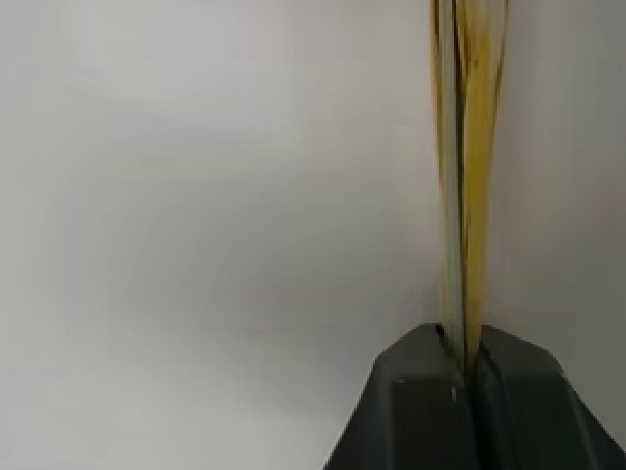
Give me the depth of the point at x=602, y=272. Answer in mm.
107 mm from the camera.

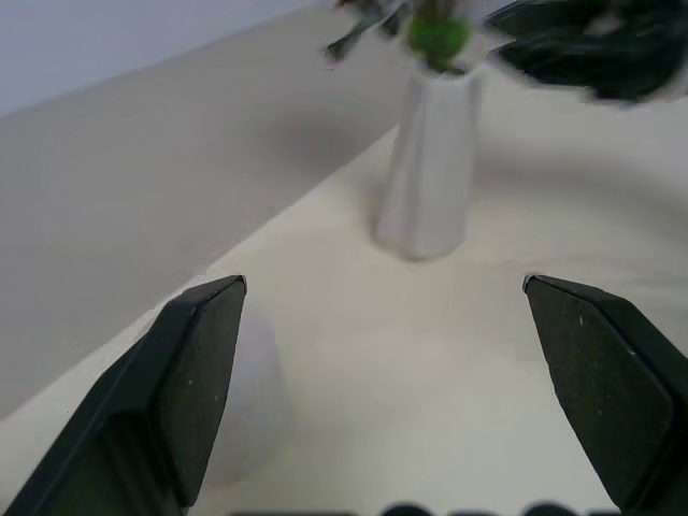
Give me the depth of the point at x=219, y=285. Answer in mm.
90 mm from the camera.

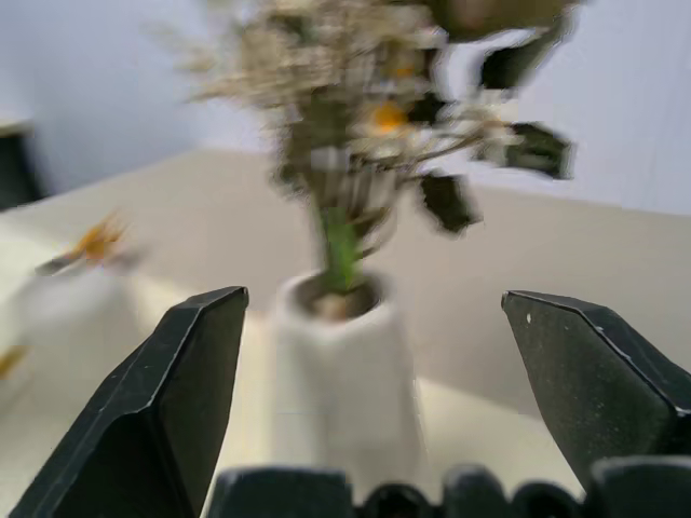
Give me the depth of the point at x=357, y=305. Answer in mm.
146 mm from the camera.

